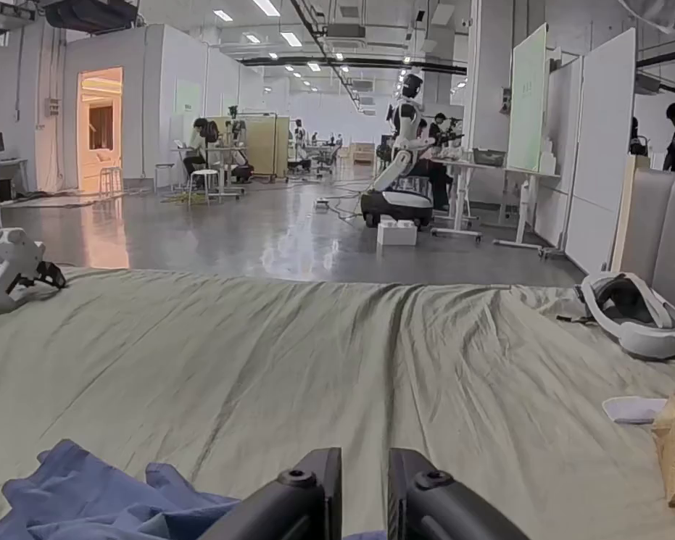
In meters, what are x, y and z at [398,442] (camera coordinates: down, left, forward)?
(0.199, -0.069, 0.447)

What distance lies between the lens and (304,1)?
6.487 meters

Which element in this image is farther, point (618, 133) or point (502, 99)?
point (502, 99)

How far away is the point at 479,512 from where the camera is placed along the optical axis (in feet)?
0.224

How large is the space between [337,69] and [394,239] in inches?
174.28

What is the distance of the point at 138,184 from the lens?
21.104ft

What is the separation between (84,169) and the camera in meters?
6.289

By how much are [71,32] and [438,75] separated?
260.29 inches

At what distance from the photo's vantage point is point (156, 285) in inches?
36.53

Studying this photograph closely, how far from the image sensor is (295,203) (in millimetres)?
5347

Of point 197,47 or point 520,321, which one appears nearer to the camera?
point 520,321

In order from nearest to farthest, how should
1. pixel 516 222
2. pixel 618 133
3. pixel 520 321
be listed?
pixel 520 321, pixel 618 133, pixel 516 222

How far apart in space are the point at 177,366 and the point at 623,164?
2.617 m

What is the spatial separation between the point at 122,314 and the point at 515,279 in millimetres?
2547

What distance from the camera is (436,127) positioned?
13.118 feet

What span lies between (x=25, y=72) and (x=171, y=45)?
266.1 cm

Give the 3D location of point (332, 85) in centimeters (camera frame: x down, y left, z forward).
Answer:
(-313.5, 11.5, 661.0)

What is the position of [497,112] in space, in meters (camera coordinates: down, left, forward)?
(-2.169, -2.155, 5.105)

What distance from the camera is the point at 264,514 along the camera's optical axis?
0.072 meters

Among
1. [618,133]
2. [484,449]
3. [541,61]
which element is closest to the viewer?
[484,449]

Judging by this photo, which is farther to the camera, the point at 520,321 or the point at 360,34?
the point at 360,34

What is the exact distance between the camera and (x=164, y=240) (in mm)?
3625

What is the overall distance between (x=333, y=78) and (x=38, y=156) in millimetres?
5219
